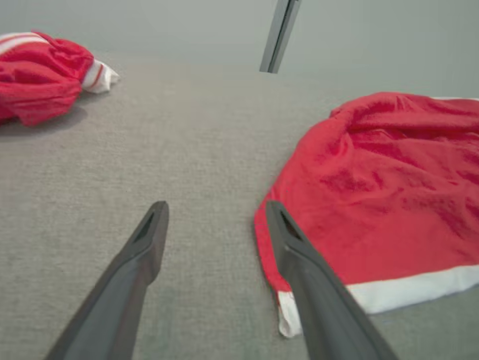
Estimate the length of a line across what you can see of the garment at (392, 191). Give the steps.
Physical size ≈ 18.6 cm
Edges: (368, 96), (421, 301)
Apparent size = √((421 - 368)² + (301 - 96)²) = 212 px
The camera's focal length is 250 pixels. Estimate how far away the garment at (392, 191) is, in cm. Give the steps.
Depth = focal length · physical size / apparent size = 250 · 18.6 / 212 = 21.9 cm
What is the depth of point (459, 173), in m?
0.231
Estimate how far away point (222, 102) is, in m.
0.279
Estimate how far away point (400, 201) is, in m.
0.207
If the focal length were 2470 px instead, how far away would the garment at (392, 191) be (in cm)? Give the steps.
Depth = focal length · physical size / apparent size = 2470 · 18.6 / 212 = 216.7 cm
